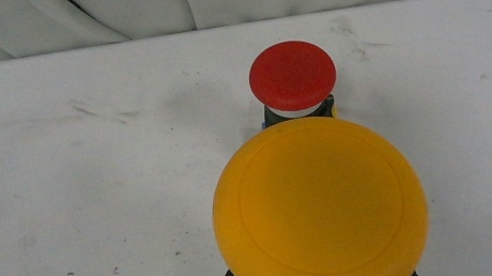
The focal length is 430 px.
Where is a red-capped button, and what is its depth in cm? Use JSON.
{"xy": [293, 76], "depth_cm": 18.5}
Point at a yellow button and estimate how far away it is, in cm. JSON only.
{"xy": [322, 216], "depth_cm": 7.1}
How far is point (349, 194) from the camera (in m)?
0.073
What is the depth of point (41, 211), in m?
0.250
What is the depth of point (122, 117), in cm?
27.8
